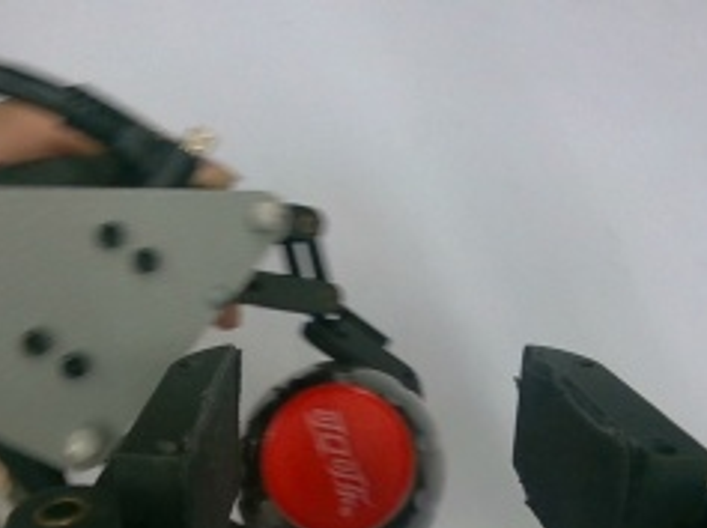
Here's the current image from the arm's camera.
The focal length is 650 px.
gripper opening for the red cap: 3.4cm.
